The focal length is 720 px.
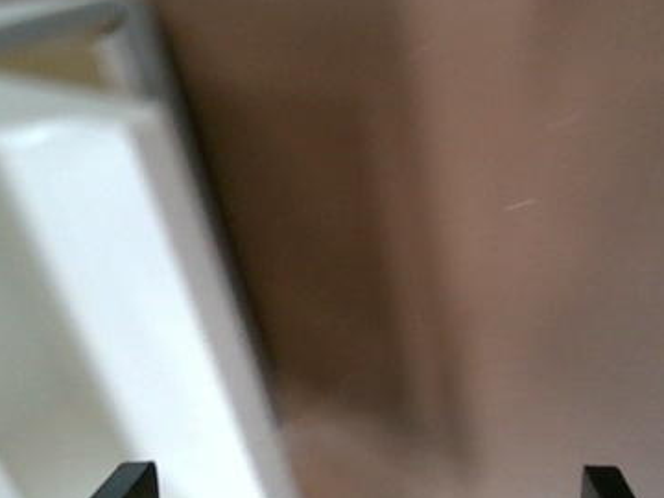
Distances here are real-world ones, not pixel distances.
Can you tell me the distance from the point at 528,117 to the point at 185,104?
8.91 inches

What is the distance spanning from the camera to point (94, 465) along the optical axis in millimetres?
433

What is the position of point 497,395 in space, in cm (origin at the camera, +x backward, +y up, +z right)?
(-27.3, -5.7, 6.4)

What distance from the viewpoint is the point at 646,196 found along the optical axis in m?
0.184

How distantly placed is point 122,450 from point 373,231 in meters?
0.240

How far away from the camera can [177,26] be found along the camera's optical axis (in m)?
0.355

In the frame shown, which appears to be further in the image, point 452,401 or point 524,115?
point 452,401

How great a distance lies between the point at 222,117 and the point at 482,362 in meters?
0.178

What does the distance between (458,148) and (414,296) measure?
0.078m

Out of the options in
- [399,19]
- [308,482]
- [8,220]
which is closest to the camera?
[399,19]

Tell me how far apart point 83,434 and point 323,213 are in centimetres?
21.2

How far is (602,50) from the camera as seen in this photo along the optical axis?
17.6 cm

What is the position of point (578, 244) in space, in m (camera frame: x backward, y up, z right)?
(-0.210, 0.001, 0.075)

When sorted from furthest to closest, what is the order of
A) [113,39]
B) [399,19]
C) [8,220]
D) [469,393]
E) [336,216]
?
[8,220] > [113,39] > [336,216] > [469,393] > [399,19]

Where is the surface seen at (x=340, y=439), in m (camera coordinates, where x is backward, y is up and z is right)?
(-0.409, -0.108, 0.006)

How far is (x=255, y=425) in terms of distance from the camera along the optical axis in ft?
0.973

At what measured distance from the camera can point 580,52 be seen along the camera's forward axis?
182 millimetres

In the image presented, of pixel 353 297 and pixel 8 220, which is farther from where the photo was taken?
pixel 8 220

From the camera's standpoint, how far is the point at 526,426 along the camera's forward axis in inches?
10.53

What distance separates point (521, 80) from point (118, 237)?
17.5 cm

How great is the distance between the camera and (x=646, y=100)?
0.172 m

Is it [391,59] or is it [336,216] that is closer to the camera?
[391,59]

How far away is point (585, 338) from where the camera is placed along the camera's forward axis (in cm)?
22.3
